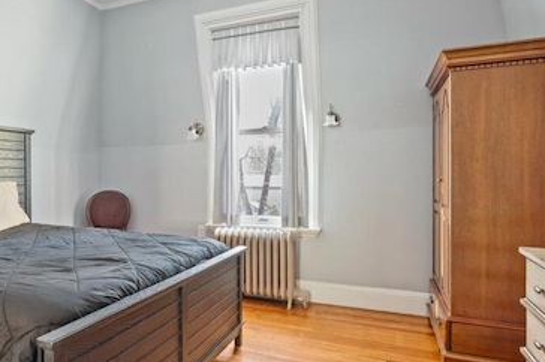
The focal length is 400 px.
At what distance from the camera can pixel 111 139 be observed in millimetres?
4381

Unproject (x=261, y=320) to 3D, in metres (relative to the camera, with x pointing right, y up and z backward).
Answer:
(-0.12, -1.15, -3.28)

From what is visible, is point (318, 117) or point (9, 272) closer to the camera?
point (9, 272)

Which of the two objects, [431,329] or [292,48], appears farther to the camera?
[292,48]

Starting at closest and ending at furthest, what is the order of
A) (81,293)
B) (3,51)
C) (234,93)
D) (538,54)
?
(81,293), (538,54), (3,51), (234,93)

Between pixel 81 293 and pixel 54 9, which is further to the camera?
pixel 54 9

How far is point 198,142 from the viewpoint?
4.10m

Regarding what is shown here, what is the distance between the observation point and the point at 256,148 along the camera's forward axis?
3.98 m

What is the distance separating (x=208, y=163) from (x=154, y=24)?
164 centimetres

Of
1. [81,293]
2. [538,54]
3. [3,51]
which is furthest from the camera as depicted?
[3,51]

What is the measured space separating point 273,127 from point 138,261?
7.57ft

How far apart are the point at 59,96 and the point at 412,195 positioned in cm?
352

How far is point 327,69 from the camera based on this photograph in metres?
3.68

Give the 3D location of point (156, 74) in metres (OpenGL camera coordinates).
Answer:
(-1.29, 1.17, -4.19)

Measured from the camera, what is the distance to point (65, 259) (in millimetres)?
1894

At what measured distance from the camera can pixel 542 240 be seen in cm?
241

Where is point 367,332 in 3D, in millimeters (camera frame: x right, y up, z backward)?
(676, -1134, -3096)

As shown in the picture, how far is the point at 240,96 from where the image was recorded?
4020 millimetres

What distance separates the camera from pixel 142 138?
14.0 ft

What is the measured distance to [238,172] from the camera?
402 centimetres

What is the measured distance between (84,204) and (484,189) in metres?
3.76

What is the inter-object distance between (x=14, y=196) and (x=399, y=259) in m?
3.28

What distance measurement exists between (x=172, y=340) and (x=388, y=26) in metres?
3.01
